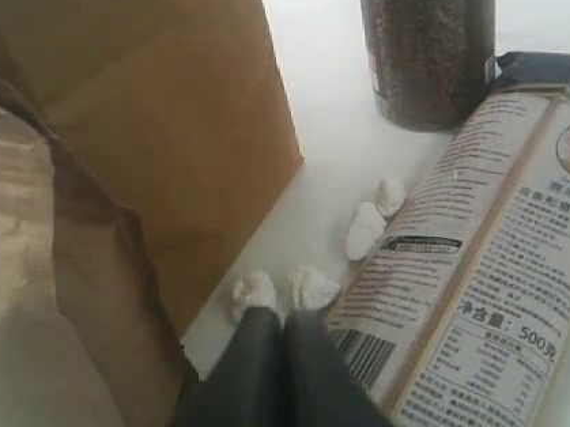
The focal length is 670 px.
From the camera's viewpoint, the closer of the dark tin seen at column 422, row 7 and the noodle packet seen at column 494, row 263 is the noodle packet.
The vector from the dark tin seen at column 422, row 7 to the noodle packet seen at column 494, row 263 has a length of 6 inches.
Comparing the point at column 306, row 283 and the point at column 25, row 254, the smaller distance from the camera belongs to the point at column 25, row 254.
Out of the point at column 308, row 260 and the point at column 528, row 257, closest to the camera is the point at column 528, row 257.
